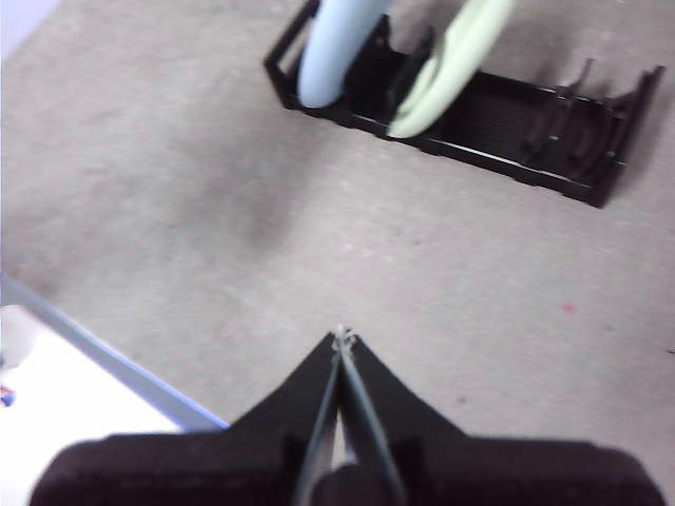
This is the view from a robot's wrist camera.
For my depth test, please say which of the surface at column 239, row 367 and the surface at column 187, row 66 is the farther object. My answer is the surface at column 187, row 66.
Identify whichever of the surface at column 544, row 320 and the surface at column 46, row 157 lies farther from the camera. My answer is the surface at column 46, row 157.
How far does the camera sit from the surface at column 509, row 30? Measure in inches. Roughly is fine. Maybe 24 inches.
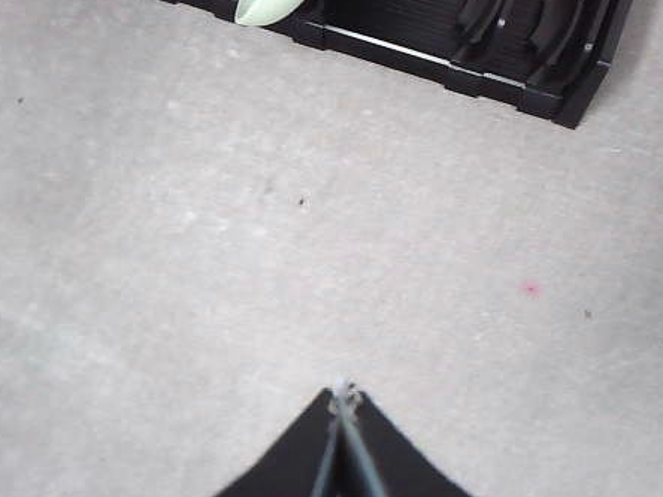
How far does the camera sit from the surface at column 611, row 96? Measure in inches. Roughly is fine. Maybe 18 inches.
